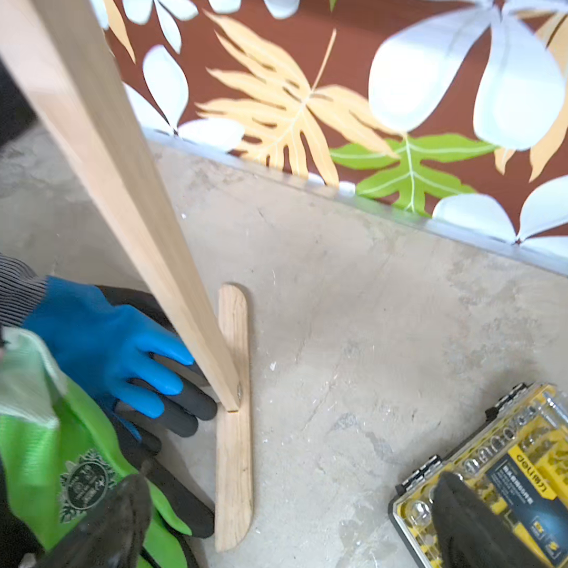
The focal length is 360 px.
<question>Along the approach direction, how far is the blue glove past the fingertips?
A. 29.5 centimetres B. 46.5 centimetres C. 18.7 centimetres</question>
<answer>C. 18.7 centimetres</answer>
